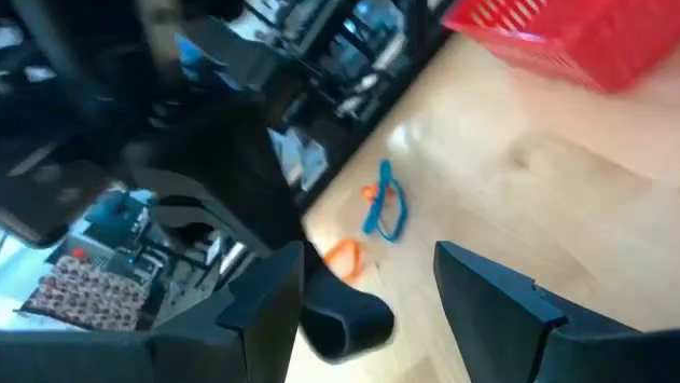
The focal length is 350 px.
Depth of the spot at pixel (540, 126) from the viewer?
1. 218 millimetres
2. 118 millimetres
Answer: 1
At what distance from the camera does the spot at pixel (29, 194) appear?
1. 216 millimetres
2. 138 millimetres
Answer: 2
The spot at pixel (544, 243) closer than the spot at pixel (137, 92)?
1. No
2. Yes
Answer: 1
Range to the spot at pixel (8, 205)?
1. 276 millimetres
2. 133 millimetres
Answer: 2
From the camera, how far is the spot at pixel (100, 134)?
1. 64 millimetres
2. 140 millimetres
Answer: 2
